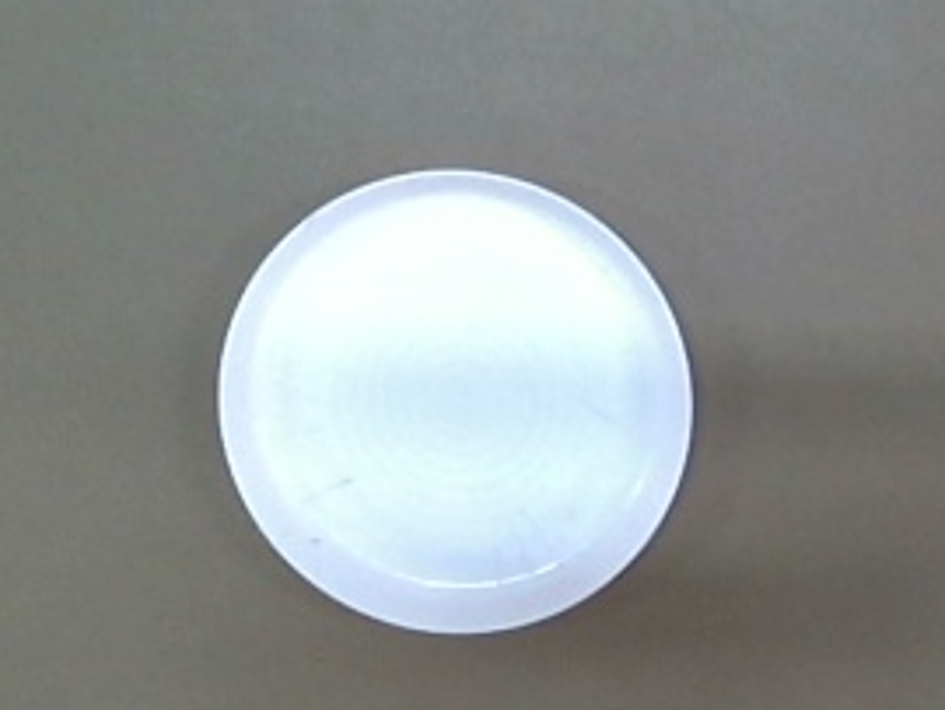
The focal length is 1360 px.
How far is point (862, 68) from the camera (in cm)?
52.1
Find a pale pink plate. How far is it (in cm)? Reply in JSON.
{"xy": [460, 396], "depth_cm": 54.0}
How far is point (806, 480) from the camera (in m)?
0.552
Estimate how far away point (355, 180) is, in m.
0.528
